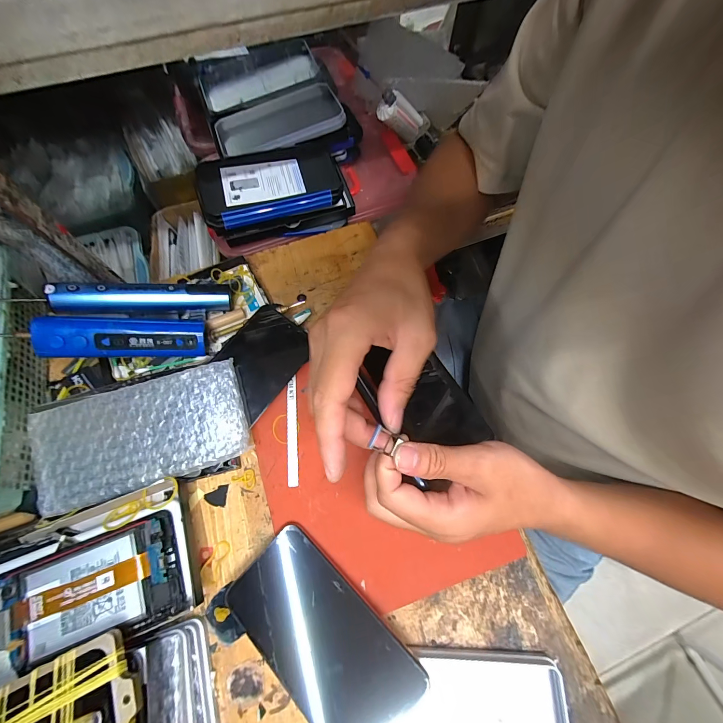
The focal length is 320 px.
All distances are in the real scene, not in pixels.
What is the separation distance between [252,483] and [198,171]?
37.6 cm

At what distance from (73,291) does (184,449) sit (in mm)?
178

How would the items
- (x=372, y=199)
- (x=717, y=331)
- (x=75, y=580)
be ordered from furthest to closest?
(x=372, y=199), (x=75, y=580), (x=717, y=331)

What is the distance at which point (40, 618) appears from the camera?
0.23 metres

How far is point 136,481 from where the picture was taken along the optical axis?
0.27 meters

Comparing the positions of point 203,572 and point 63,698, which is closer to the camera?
point 63,698

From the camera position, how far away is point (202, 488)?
29.5 cm

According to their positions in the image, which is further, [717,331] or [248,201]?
[248,201]

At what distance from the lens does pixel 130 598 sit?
0.23 meters

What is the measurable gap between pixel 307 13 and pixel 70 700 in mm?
471

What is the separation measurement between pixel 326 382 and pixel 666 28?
0.848ft

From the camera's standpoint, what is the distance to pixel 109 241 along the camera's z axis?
0.51m

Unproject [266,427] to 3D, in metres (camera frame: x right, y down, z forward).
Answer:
(-0.093, 0.065, 0.309)

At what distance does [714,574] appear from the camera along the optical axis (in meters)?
0.23

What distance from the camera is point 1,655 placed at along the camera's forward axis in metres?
0.22

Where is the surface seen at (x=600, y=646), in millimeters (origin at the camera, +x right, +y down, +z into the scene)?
(592, 704, 781)

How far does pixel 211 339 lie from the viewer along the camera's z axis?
0.34m

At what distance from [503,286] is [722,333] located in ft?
0.60

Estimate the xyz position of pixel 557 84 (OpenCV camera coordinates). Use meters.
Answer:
(0.137, -0.194, 0.221)

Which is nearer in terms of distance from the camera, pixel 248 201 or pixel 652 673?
pixel 248 201

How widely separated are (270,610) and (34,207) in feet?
1.21

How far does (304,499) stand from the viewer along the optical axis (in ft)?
0.94

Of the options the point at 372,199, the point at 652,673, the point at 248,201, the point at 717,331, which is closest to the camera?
the point at 717,331
